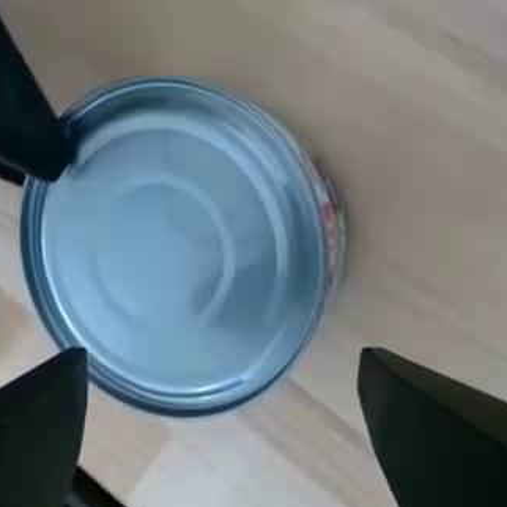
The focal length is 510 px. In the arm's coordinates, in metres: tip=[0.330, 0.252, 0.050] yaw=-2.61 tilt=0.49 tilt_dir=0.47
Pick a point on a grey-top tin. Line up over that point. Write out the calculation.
Grey-top tin: at (177, 254)
Where the gripper would land: (266, 334)
Offset right in the image: about -0.024 m
Offset up in the image: about 0.018 m
Image right, in the arm's axes = (cos(yaw), sin(yaw)) = (cos(-2.61), sin(-2.61)) = (-0.862, -0.507)
Image up, in the arm's axes = (-sin(yaw), cos(yaw)) = (0.507, -0.862)
Move = offset right * image right + offset up * image up = -0.024 * (-0.862, -0.507) + 0.018 * (0.507, -0.862) = (0.030, -0.003) m
Goal = tip + move = (0.330, 0.252) + (0.030, -0.003) = (0.360, 0.249) m
Length of the move = sqrt(0.030^2 + (-0.003)^2) = 0.030 m
Lined up already (within 0.02 m)? 0.030 >= 0.02, so no
